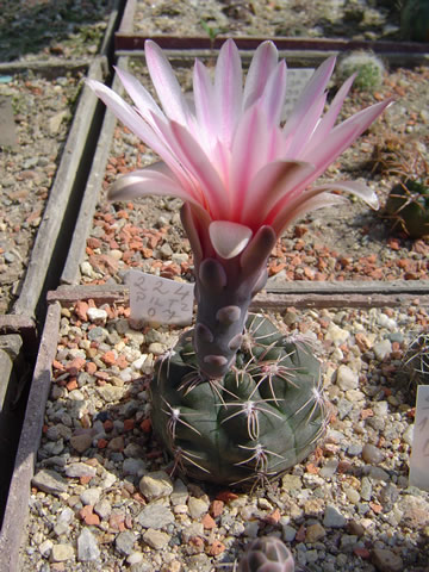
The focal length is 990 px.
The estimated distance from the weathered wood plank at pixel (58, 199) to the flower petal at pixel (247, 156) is 0.241 metres.
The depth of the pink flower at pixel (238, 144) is 0.228 metres.
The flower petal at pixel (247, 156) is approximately 0.008 metres in width.
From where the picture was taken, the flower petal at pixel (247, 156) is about 0.230 metres away.
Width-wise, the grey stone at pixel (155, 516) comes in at 0.008 metres.
